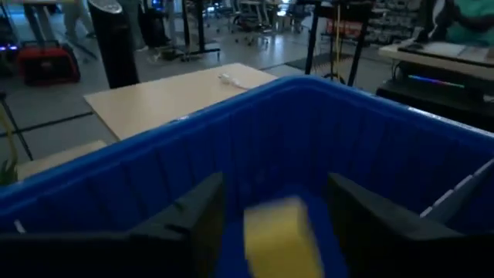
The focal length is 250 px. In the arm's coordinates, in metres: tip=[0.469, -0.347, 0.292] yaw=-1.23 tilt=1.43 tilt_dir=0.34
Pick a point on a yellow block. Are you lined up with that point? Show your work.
Yellow block: at (279, 235)
Spot straight below the gripper: below the picture
Offset right in the picture: about 0.000 m
Offset up in the picture: about -0.026 m (measured parallel to the ground, though from here the point appears above the landing spot)
Picture right, in the arm's axes = (cos(yaw), sin(yaw)) = (cos(-1.23), sin(-1.23)) = (0.334, -0.942)
Picture up, in the arm's axes = (-sin(yaw), cos(yaw)) = (0.942, 0.334)
Move = offset right * picture right + offset up * picture up = 0.000 * (0.334, -0.942) + (-0.026) * (0.942, 0.334) = (-0.024, -0.009) m
New position = tip + move = (0.469, -0.347) + (-0.024, -0.009) = (0.445, -0.356) m
Length of the move = sqrt((-0.024)^2 + (-0.009)^2) = 0.026 m
Lined up (within 0.02 m)? 0.026 >= 0.02, so no
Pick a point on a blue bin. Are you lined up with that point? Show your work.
Blue bin: at (154, 177)
Spot straight below the gripper: below the picture
Offset right in the picture: about -0.107 m
Offset up in the picture: about 0.128 m
Picture right, in the arm's axes = (cos(yaw), sin(yaw)) = (cos(-1.23), sin(-1.23)) = (0.334, -0.942)
Picture up, in the arm's axes = (-sin(yaw), cos(yaw)) = (0.942, 0.334)
Move = offset right * picture right + offset up * picture up = -0.107 * (0.334, -0.942) + 0.128 * (0.942, 0.334) = (0.085, 0.144) m
New position = tip + move = (0.469, -0.347) + (0.085, 0.144) = (0.554, -0.203) m
Length of the move = sqrt(0.085^2 + 0.144^2) = 0.167 m
Lined up (within 0.02 m)? 0.167 >= 0.02, so no
